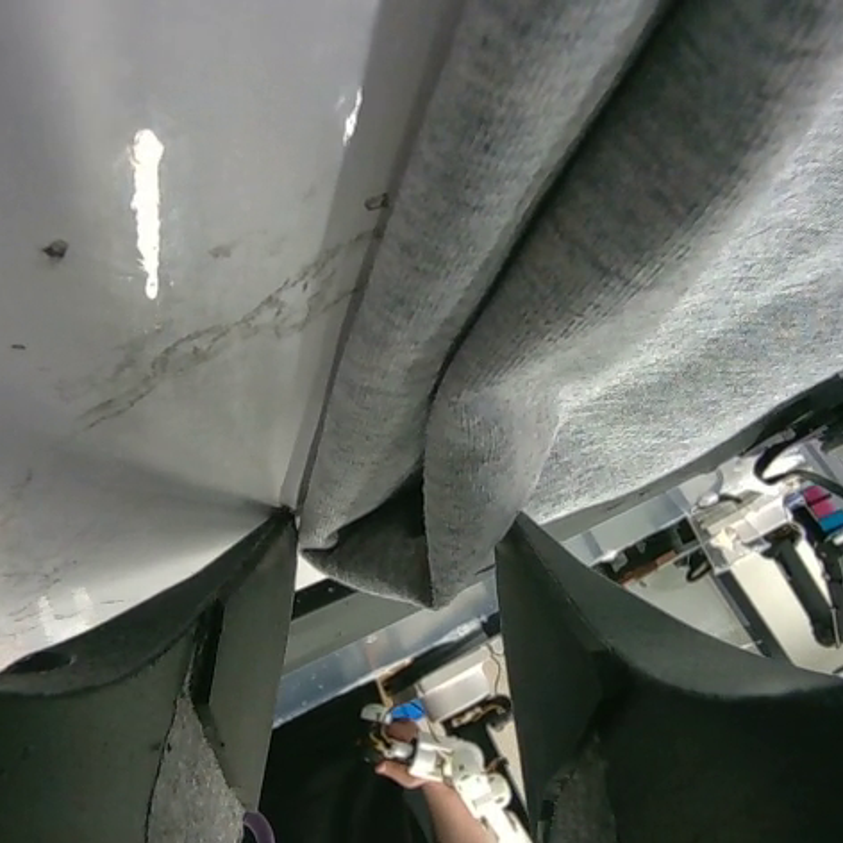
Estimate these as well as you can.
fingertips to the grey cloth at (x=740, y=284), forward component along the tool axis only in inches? 0.7 in
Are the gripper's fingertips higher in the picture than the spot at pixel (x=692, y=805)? yes
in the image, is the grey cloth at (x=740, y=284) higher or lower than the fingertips higher
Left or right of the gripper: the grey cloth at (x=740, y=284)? right
